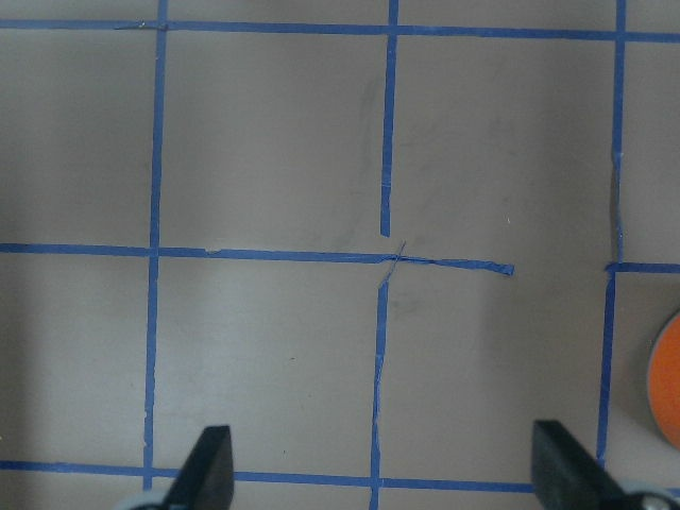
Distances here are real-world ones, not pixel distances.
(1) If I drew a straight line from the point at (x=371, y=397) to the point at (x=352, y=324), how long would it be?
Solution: Approximately 8.1cm.
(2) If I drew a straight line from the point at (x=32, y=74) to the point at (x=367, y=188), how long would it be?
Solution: Approximately 37.5cm.
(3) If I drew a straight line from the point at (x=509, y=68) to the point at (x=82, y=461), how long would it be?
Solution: Approximately 61.8cm.
